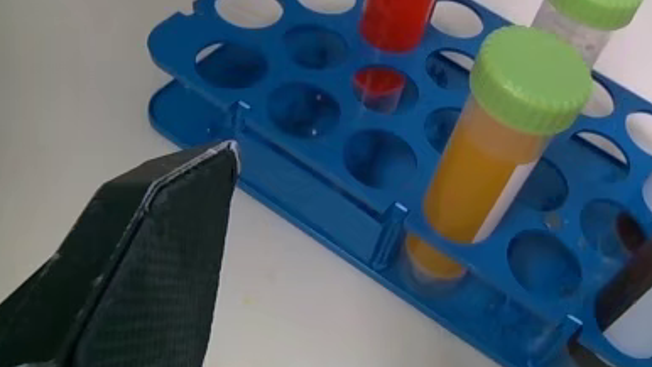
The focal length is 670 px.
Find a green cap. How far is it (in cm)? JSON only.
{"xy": [531, 82], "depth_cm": 18.8}
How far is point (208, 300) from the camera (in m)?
0.087
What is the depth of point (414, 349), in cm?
24.6
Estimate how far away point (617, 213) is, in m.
0.270
